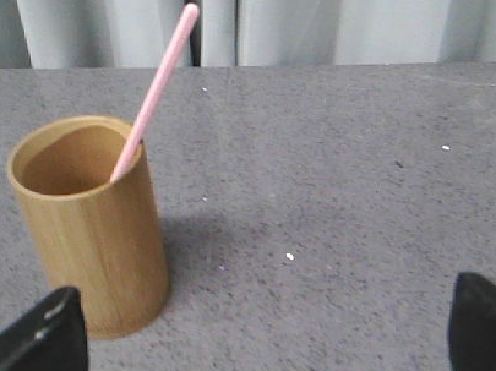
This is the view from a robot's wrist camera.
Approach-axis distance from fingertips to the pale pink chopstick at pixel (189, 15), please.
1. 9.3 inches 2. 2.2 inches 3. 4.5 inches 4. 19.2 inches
1
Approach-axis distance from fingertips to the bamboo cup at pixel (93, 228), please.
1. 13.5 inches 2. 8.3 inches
2
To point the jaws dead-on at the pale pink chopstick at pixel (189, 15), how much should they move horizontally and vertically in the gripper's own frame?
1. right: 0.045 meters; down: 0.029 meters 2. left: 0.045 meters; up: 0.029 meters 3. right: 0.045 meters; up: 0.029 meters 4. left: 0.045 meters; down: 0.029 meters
2
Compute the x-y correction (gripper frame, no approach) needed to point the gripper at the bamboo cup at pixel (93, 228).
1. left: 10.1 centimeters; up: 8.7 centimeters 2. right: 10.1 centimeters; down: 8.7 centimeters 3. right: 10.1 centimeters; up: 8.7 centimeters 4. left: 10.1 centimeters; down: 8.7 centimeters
4
